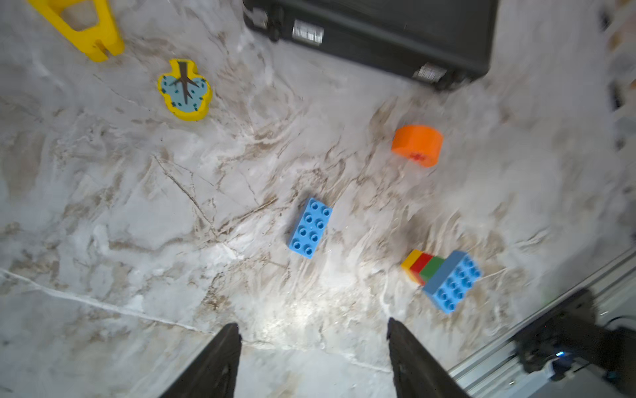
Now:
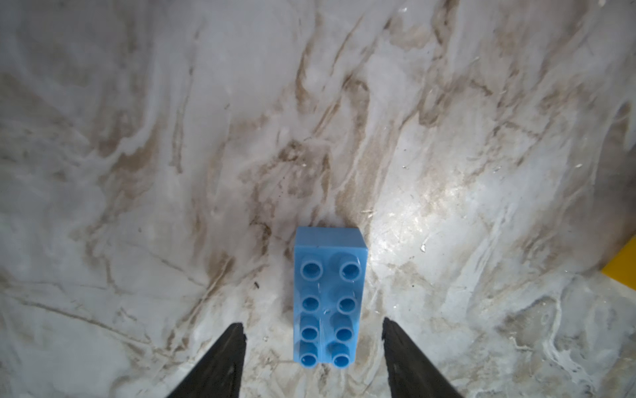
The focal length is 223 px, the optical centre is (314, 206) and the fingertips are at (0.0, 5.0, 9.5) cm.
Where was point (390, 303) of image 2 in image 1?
[328, 248]
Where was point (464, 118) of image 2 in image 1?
[369, 186]
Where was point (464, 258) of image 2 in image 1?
[359, 238]
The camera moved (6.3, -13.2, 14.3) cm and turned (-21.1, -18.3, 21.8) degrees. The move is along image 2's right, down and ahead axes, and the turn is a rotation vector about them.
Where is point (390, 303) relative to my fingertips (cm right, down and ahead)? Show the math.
Same point in image 1: (328, 248)
Lens distortion: small
Without the rotation = (328, 248) rotated by (21.1, 18.3, -21.8) degrees = (403, 143)
Disparity in y = 143 - 303 = -160 px
Pixels from centre = 143 - 206 = -63 px
Depth = (focal length * move down - pixels from centre * move ahead) / disparity = (223 * (-13.2) - (-63) * 14.3) / (-160) = (-2943.6 - (-900.9)) / (-160) = -2042.7 / (-160) = 12.8 cm
Right of the camera ≈ 4.4 cm
Down from the camera ≈ 5.2 cm
Offset = (right, down, depth) - fingertips = (4.4, 5.2, 12.8) - (0.0, 5.0, 9.5) = (4.4, 0.2, 3.3) cm
Between the fingers? no
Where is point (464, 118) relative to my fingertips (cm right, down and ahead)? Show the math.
Same point in image 1: (369, 186)
Lens distortion: small
Without the rotation = (369, 186) rotated by (21.1, 18.3, -21.8) degrees = (433, 45)
Disparity in y = 45 - 118 = -73 px
Pixels from centre = 45 - 206 = -161 px
Depth = (focal length * move down - pixels from centre * move ahead) / disparity = (223 * (-13.2) - (-161) * 14.3) / (-73) = (-2943.6 - (-2302.3)) / (-73) = -641.3 / (-73) = 8.8 cm
Right of the camera ≈ 5.9 cm
Down from the camera ≈ -3.2 cm
Offset = (right, down, depth) - fingertips = (5.9, -3.2, 8.8) - (0.0, 5.0, 9.5) = (5.9, -8.2, -0.7) cm
Between the fingers? no
